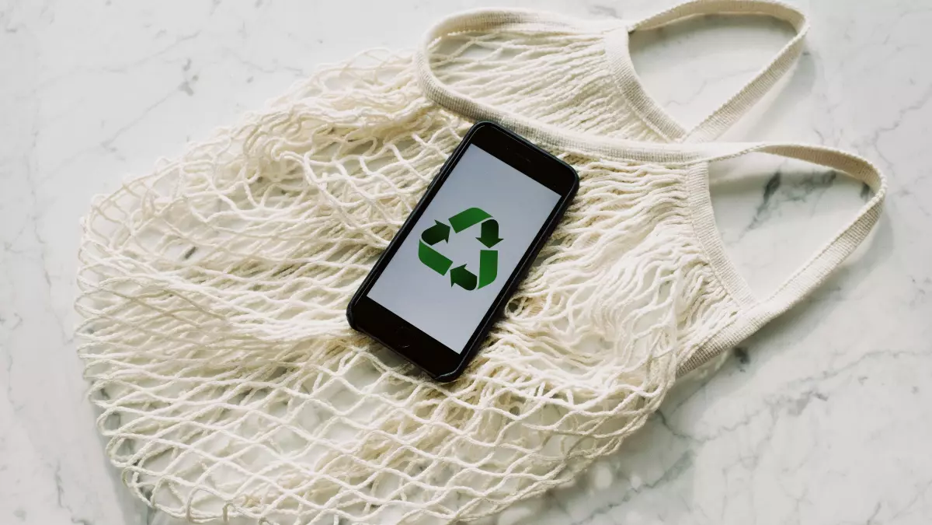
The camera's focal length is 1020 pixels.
Input: how far away is the point at <371, 58> from the smartphone at <464, 250>
[inches] Number only.
Output: 5.4
Input: the depth at the point at <878, 58> in inches? Number only.
Output: 24.9
Input: What's the depth to the bag strap at <817, 260> in inches? Number only.
Output: 23.4
Input: From the viewpoint of this shot, is the smartphone at <464, 250> under 10in away?
Output: no
Input: Along the viewing direction, how far away is the point at <319, 225> in inches? Number only.
Output: 23.1
Input: Please tell me the depth of the point at <371, 58> as seen from the camera. [inches] Number only.
Output: 24.5
